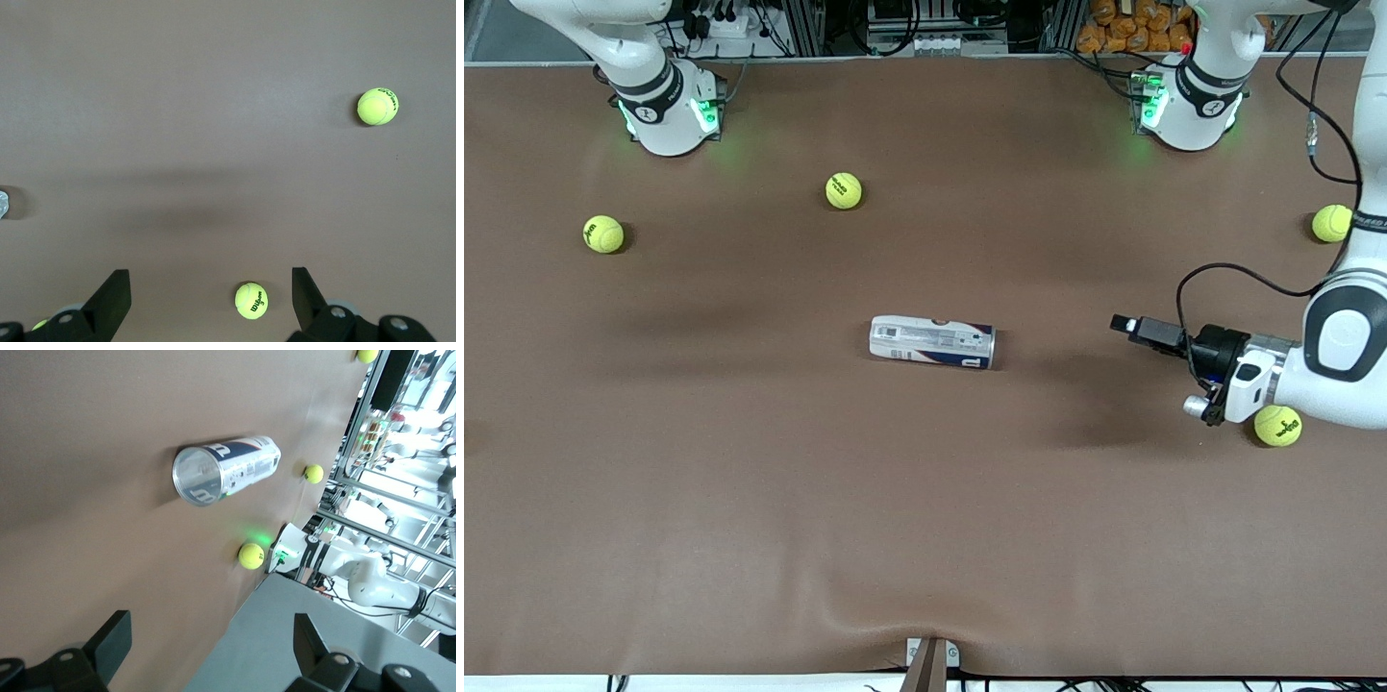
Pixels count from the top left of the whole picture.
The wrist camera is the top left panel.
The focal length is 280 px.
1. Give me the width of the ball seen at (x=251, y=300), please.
Approximately 68 millimeters.
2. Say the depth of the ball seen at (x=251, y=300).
I'd say 547 millimeters.
